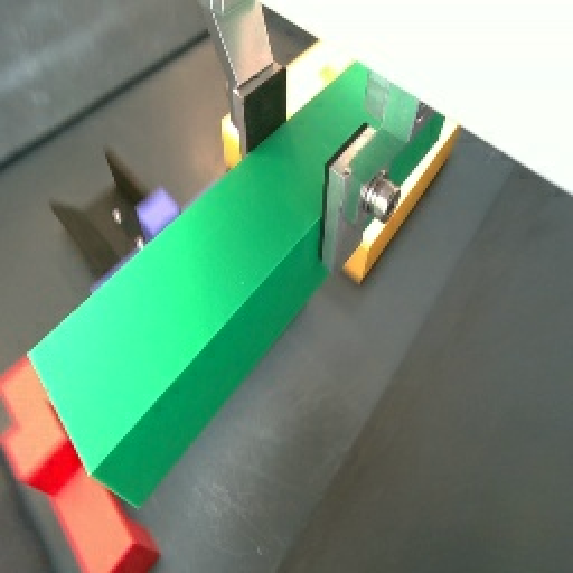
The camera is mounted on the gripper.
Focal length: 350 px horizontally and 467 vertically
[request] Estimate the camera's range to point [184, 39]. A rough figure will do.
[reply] 626 mm
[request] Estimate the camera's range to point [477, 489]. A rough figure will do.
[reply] 225 mm
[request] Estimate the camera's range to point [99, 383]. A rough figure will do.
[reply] 98 mm
